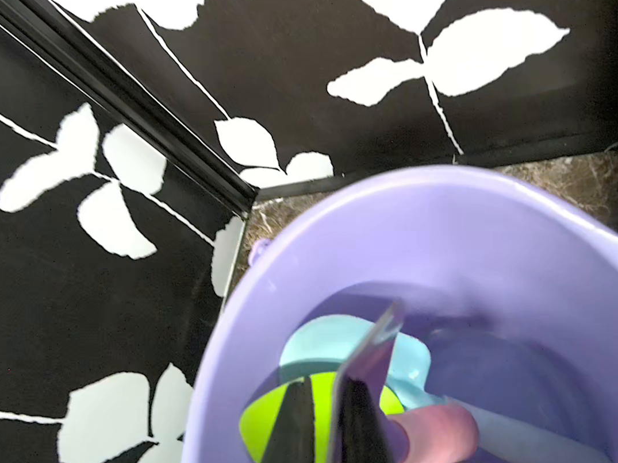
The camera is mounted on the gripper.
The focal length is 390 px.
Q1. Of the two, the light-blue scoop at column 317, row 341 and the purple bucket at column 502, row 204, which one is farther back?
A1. the light-blue scoop

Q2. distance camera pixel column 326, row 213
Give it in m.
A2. 0.210m

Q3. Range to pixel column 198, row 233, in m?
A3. 0.500m

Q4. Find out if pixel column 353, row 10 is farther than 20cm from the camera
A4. yep

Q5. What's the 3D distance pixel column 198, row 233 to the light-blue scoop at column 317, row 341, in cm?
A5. 30.4cm

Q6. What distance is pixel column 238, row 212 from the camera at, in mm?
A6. 551mm

